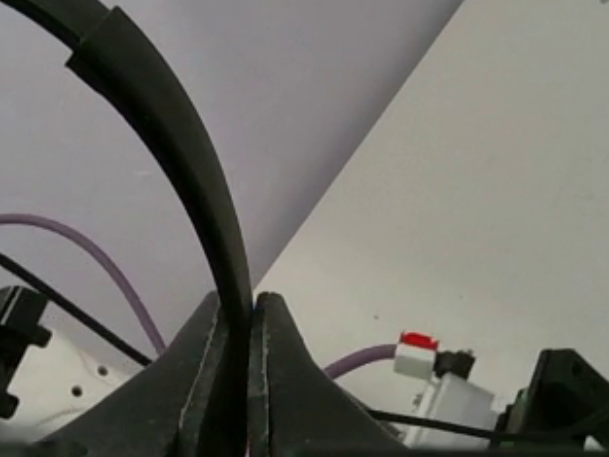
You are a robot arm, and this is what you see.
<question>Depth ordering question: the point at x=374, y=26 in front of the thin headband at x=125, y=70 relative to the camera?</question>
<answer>Nope.</answer>
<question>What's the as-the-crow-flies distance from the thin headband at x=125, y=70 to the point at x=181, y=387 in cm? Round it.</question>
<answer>The distance of the thin headband at x=125, y=70 from the point at x=181, y=387 is about 5 centimetres.</answer>
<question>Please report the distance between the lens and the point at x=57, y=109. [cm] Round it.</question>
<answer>Seen from the camera, the point at x=57, y=109 lies at a depth of 88 centimetres.</answer>
